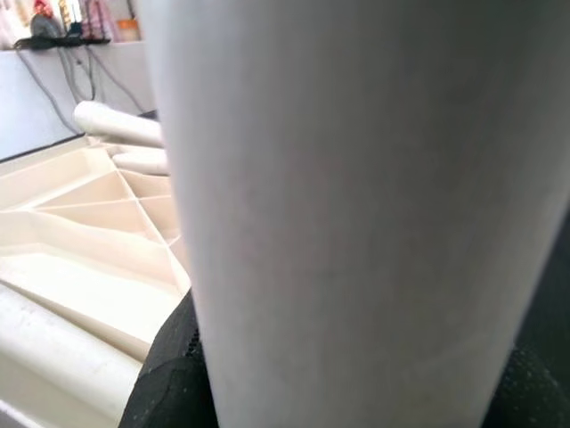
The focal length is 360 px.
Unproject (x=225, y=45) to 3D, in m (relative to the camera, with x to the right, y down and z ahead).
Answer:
(-0.007, -0.019, 0.044)

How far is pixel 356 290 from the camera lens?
4.9 centimetres

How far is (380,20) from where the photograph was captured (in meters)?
0.038

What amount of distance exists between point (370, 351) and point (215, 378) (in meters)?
0.027

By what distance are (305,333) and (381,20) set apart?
4.2 cm

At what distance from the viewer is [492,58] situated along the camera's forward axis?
1.56 inches

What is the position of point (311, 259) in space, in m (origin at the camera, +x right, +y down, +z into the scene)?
(0.004, 0.007, 0.049)

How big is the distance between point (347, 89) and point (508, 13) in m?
0.018

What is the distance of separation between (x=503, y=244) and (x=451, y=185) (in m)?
0.015

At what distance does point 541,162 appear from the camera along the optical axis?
0.047 meters

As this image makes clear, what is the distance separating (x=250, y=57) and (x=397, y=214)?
26 millimetres

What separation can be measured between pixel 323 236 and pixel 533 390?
0.048 meters

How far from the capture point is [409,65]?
4.0 centimetres

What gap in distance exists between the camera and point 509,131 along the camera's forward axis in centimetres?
4.3

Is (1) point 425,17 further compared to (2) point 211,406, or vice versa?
(2) point 211,406

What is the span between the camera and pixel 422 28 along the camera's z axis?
1.49 inches

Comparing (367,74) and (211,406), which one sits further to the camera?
(211,406)

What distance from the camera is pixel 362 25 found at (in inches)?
1.53

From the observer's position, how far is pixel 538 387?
61mm

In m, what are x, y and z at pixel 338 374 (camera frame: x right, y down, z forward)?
(0.008, 0.026, 0.055)
